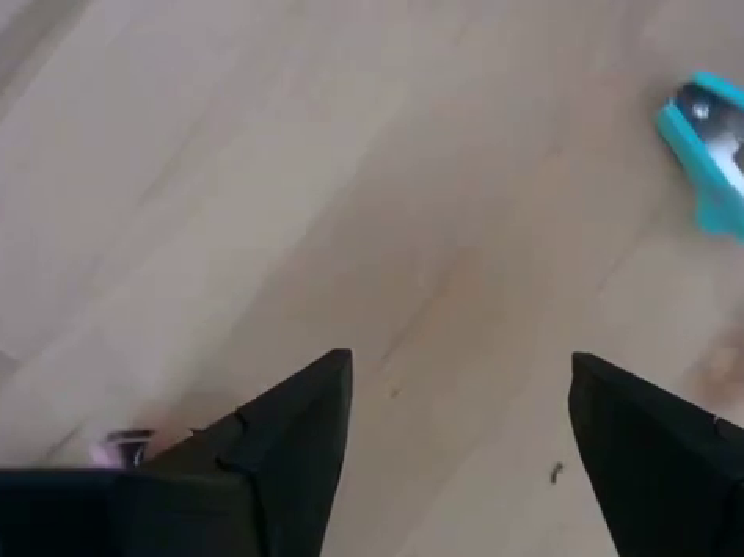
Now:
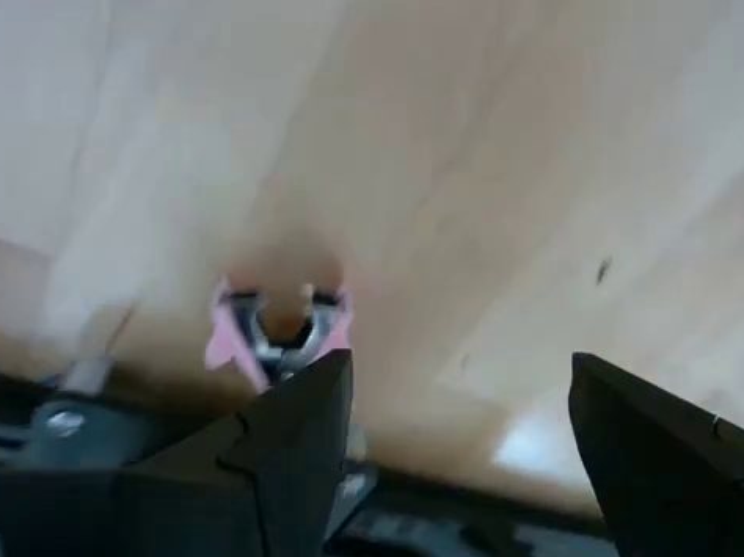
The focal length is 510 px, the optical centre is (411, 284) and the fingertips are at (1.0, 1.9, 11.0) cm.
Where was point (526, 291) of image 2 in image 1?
[475, 480]
